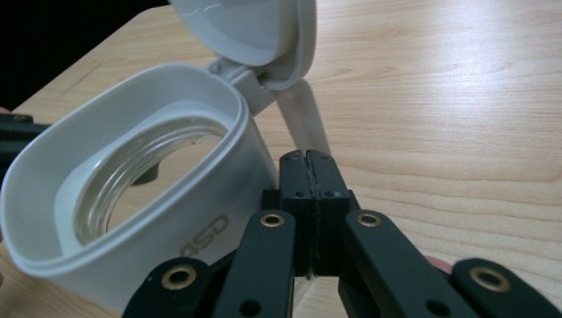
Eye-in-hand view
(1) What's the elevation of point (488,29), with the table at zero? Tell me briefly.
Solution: It's 0.0 centimetres up.
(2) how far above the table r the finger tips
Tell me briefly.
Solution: I'd estimate 6.0 centimetres.
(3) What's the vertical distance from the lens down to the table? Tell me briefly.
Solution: The camera is at 14.9 centimetres.
